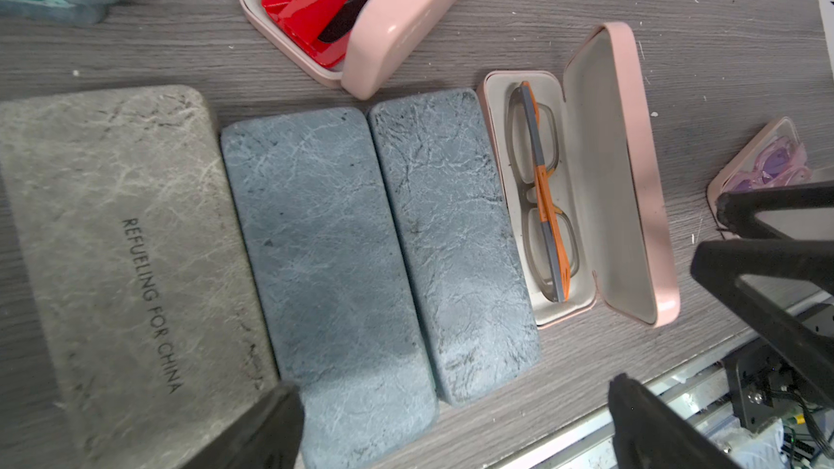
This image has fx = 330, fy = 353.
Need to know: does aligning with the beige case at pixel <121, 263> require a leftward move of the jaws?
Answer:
yes
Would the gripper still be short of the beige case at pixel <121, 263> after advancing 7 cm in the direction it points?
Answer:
no
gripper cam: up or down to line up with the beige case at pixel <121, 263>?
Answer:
up
